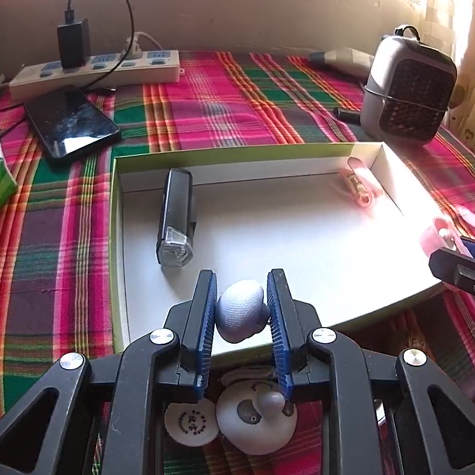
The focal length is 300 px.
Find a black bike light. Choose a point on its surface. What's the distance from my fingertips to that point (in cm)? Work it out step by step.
Where the fingertips would meet: at (240, 281), depth ~ 13.1 cm
Black bike light: at (177, 217), depth ~ 18.0 cm
Ahead = object depth - fingertip depth = 18.0 - 13.1 = 4.9 cm
Right of the fingertips ~ -3.9 cm
Down from the fingertips ~ -2.6 cm
Total distance = sqrt(ahead**2 + right**2 + down**2) = sqrt(4.9**2 + (-3.9)**2 + (-2.6)**2) = 6.8 cm
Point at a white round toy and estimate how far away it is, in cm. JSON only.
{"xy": [256, 416], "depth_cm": 11.0}
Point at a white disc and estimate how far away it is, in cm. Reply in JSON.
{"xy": [191, 423], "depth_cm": 10.8}
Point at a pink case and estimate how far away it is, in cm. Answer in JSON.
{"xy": [357, 183], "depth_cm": 24.9}
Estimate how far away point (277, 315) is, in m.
0.09
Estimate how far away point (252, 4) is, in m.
0.47
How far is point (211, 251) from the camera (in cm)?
19.8
